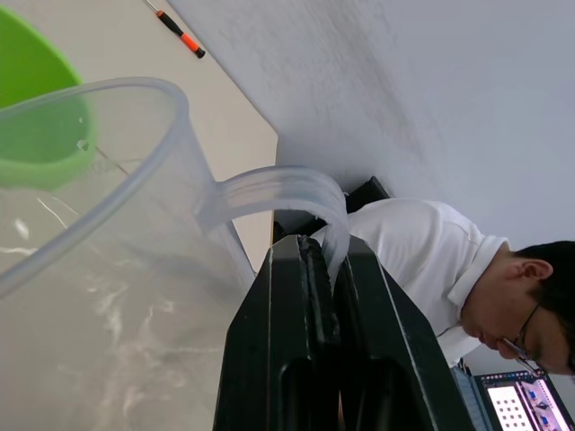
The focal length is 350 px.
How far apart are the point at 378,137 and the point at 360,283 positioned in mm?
782

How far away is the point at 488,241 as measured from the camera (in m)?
0.748

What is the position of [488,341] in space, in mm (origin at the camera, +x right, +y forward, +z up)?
(407, 707, -260)

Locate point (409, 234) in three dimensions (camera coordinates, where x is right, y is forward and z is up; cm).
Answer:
(25.5, 73.7, -4.5)

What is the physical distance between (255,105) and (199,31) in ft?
0.596

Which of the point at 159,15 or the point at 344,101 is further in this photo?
the point at 344,101

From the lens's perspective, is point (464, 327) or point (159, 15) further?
point (464, 327)

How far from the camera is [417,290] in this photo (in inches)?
29.27

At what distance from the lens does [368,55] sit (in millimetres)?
666

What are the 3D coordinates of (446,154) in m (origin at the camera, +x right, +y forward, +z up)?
(0.368, 0.814, 0.135)

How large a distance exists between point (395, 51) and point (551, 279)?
0.502 meters

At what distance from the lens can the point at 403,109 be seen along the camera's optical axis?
743 mm

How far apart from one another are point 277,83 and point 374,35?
20.5cm

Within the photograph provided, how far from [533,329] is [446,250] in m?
0.201

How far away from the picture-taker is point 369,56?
666 millimetres

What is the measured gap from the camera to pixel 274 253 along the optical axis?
7.5 cm

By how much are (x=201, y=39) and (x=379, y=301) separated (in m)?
0.705

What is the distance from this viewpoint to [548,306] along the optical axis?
2.021 ft

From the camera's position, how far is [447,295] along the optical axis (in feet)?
2.423

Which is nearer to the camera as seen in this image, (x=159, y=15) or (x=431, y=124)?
(x=159, y=15)

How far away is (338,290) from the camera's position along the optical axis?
2.79 inches
